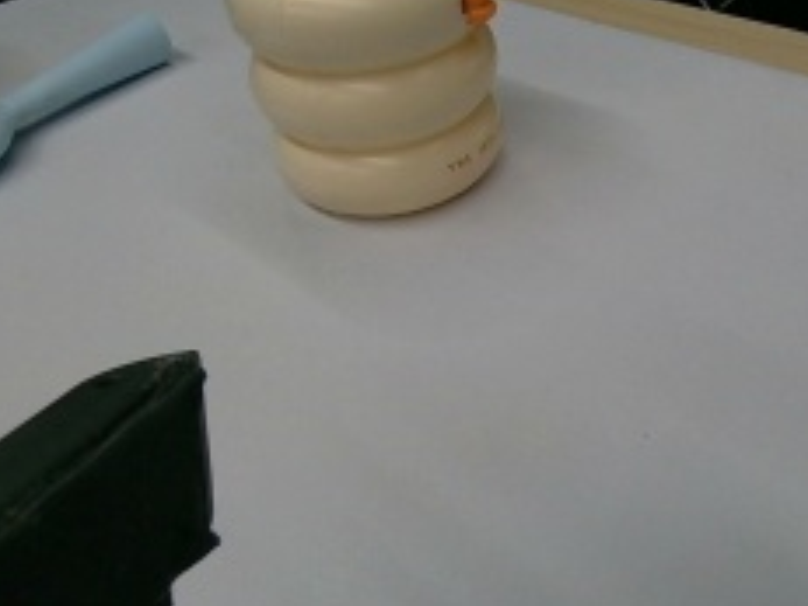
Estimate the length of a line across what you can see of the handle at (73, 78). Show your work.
True size: about 10.4 cm
Edge pixels: (1, 115), (166, 32)
Size in the image = sqrt((166 - 1)^2 + (115 - 32)^2) = 185 px
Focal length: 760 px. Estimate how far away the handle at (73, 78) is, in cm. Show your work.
Depth = focal length * true size / size in the image = 760 * 10.4 / 185 = 42.7 cm
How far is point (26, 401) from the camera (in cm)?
26.5
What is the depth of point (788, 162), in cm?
33.3
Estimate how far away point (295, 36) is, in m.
0.269
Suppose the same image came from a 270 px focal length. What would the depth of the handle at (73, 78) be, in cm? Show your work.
Depth = focal length * true size / size in the image = 270 * 10.4 / 185 = 15.2 cm
